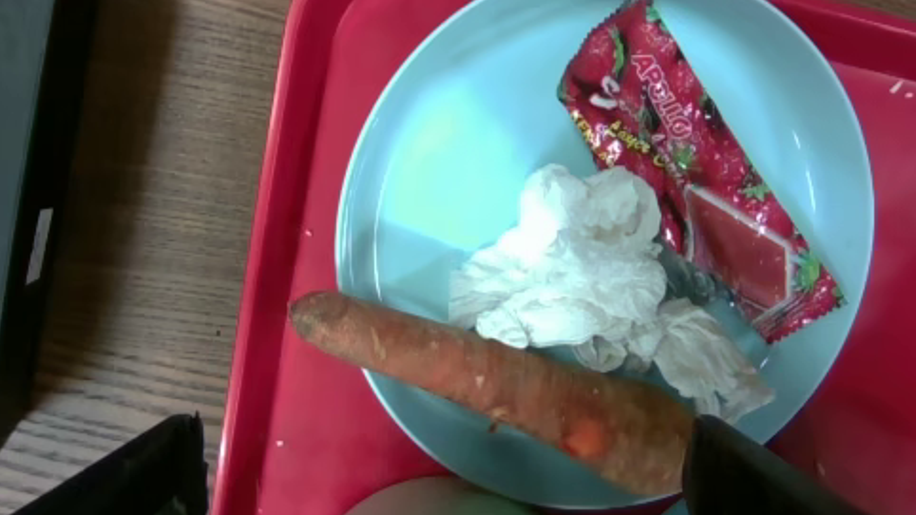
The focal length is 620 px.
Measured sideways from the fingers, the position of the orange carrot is 5 centimeters right.
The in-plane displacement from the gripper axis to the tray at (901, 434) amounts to 19 centimeters right and 11 centimeters down.
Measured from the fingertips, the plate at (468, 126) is 13 centimeters away.
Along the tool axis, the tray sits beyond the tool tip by 12 centimeters.
